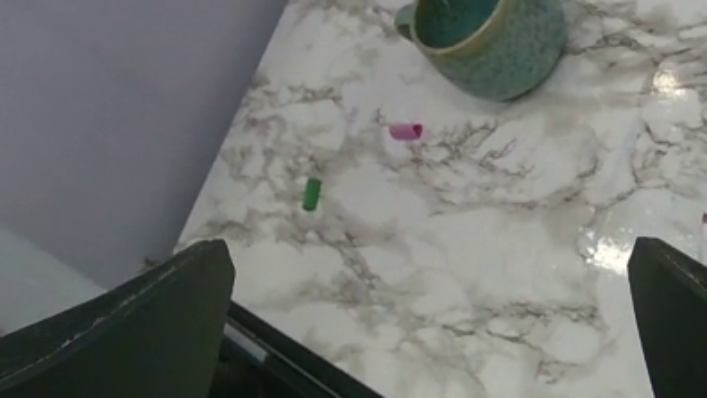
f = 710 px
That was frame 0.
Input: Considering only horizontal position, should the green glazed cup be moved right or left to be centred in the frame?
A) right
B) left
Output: B) left
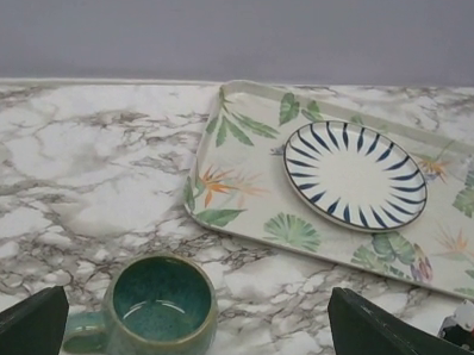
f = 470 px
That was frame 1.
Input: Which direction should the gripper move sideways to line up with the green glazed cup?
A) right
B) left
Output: B) left
